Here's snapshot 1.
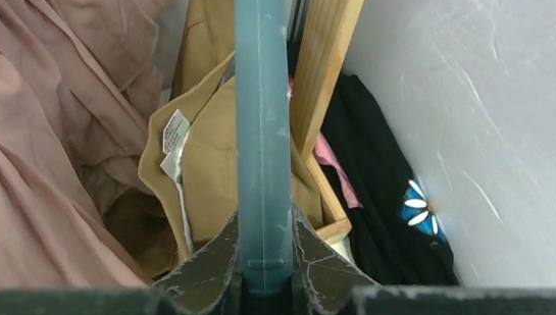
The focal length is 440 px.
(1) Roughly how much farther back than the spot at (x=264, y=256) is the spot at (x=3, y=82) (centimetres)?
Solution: 11.6 cm
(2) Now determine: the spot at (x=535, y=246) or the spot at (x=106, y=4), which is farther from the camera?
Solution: The spot at (x=535, y=246)
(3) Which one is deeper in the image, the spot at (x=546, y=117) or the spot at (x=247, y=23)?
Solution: The spot at (x=546, y=117)
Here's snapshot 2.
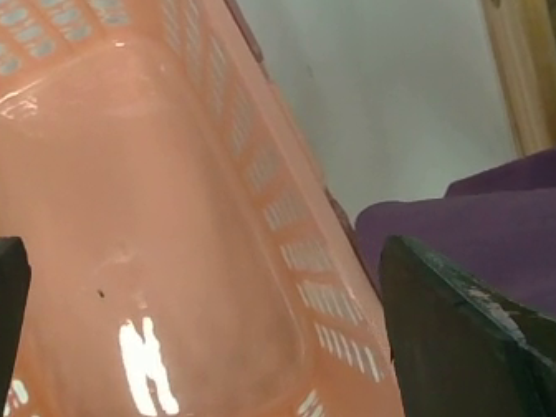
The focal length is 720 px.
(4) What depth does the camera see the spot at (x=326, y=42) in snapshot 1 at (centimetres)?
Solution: 37.0 cm
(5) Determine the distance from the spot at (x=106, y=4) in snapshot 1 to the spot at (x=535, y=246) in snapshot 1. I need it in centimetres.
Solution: 42.5 cm
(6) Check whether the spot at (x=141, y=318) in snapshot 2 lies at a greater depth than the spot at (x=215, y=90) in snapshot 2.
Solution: Yep
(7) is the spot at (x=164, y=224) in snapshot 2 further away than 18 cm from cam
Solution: Yep
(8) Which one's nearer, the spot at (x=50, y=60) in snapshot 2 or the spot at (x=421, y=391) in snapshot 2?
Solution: The spot at (x=421, y=391) in snapshot 2
